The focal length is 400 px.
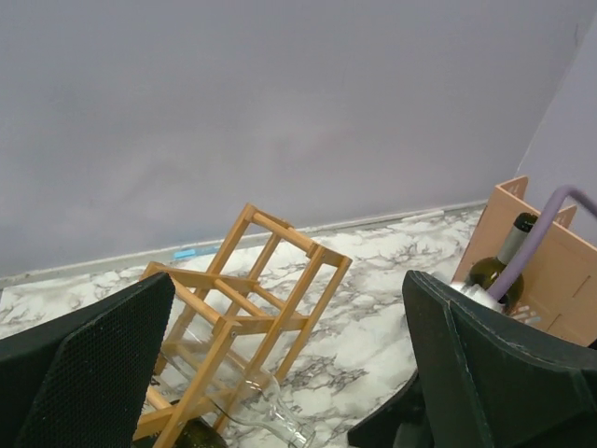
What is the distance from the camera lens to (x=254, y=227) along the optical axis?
852 mm

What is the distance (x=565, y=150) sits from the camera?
0.90m

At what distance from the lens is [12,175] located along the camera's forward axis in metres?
0.63

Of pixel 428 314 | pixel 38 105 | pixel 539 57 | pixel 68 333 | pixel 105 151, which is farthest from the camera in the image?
pixel 539 57

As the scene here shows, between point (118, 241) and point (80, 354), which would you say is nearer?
point (80, 354)

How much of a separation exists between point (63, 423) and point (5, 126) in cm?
65.5

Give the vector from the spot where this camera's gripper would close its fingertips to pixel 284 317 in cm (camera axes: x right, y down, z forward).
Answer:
(-1.2, 9.3, 34.2)

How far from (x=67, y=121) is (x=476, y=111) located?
77.3 centimetres

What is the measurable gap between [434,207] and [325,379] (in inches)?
22.20

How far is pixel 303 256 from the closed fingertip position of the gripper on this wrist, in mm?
679

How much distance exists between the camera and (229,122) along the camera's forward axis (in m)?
0.69

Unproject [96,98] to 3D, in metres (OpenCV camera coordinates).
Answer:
(-0.299, -0.186, 0.602)

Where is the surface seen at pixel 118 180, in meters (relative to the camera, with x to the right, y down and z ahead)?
(-0.307, -0.074, 0.695)

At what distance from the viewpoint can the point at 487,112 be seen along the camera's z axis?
868 mm

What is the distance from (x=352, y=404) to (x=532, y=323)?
288 mm

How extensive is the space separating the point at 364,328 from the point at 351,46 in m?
0.48

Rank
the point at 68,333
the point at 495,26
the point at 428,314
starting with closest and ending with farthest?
the point at 68,333 → the point at 428,314 → the point at 495,26

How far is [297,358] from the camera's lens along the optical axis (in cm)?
63.9

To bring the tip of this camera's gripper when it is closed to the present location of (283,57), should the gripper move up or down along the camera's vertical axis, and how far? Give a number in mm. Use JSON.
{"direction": "up", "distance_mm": 287}

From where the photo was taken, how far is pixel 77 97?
59.3 cm

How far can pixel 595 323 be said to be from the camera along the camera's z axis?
0.49 metres

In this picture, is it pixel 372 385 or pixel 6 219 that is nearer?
pixel 372 385

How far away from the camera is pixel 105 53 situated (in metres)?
0.57

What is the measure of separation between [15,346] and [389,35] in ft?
2.38

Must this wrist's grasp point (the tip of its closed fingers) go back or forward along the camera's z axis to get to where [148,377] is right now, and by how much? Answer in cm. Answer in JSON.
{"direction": "back", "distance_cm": 2.3}

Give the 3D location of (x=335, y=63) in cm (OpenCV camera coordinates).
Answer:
(6.3, -27.1, 68.6)

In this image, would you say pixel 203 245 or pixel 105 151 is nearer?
pixel 105 151
